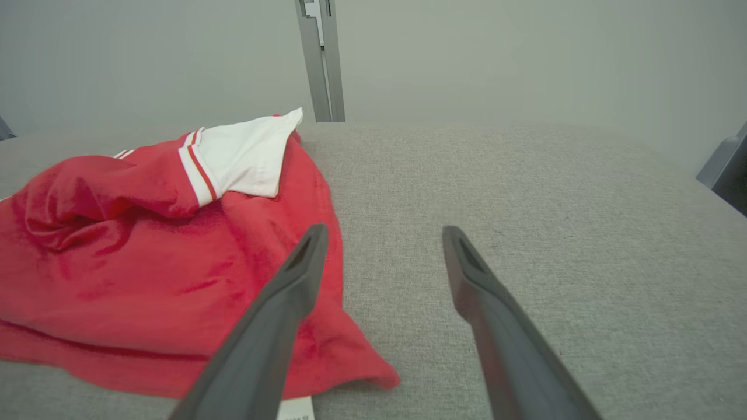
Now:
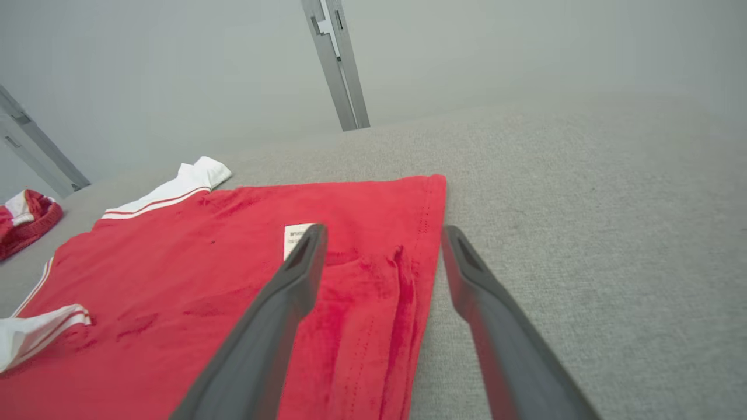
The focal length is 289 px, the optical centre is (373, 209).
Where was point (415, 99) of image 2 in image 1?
[395, 102]
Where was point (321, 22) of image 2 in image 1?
[308, 4]
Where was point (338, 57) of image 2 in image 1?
[322, 46]
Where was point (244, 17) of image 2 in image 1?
out of view
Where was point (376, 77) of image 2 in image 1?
[358, 72]
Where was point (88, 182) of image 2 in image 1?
[13, 133]
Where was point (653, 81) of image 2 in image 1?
[613, 122]
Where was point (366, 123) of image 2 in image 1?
[342, 118]
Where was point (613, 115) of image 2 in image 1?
[584, 148]
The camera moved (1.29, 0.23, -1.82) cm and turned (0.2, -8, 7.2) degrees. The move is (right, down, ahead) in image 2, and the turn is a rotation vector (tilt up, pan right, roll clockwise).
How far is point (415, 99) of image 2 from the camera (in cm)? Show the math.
In image 1: (395, 102)
Lens distortion: small
Corrected for the turn = (395, 102) rotated by (-0.2, 8, -7.2) degrees = (422, 97)
Shift in x = 422 − 415 = 7 px, too small to triangulate
Depth ≈ 68.2 cm
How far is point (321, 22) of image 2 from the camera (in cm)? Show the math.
In image 1: (308, 4)
Lens distortion: small
Corrected for the turn = (308, 4) rotated by (-0.2, 8, -7.2) degrees = (325, 18)
Shift in x = 325 − 321 = 4 px, too small to triangulate
Depth ≈ 60.2 cm
